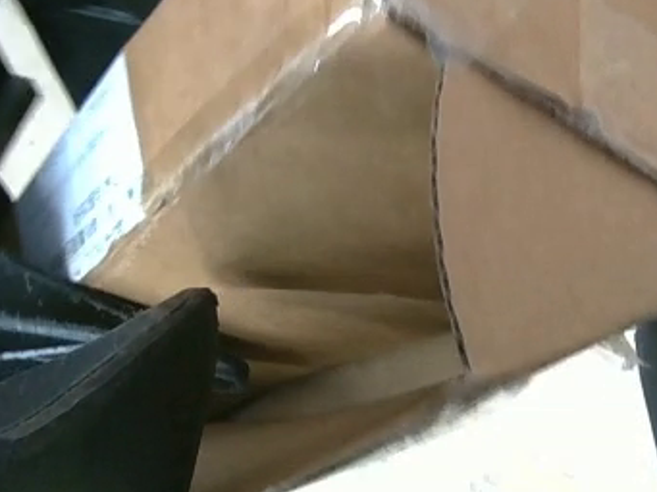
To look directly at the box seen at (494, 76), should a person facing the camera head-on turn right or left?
left

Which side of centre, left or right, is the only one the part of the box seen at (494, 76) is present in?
right

